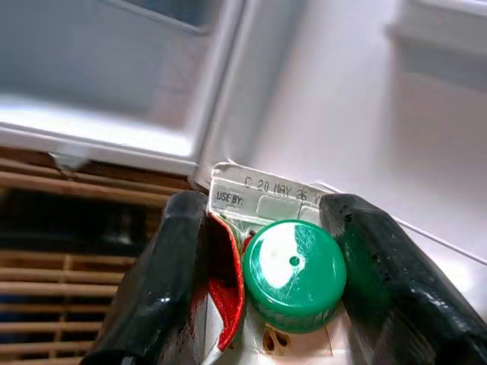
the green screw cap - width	0.025 m
